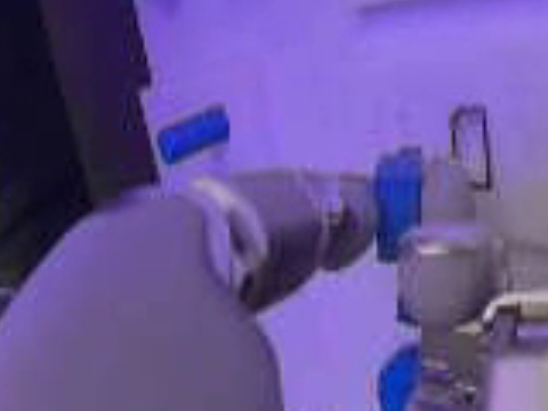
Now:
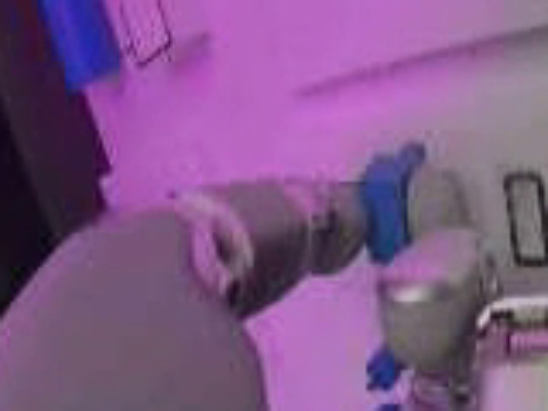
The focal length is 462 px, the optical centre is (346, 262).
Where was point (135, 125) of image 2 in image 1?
[184, 36]
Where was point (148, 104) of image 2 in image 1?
[201, 17]
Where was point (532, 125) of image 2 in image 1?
out of view
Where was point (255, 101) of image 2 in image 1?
[317, 16]
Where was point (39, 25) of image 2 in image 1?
out of view
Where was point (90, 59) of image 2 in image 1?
out of view
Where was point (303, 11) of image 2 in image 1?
out of view
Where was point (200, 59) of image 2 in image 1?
out of view
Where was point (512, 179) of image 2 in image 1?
out of view
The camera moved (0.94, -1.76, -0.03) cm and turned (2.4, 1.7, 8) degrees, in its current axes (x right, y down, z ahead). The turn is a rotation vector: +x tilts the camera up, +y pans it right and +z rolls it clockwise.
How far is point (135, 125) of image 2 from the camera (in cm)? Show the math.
Match in image 1: (184, 36)
Lens distortion: too large to triangulate
Depth ≈ 26.6 cm
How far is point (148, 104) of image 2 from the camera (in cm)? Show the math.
Match in image 1: (201, 17)
Lens distortion: too large to triangulate
Depth ≈ 24.4 cm
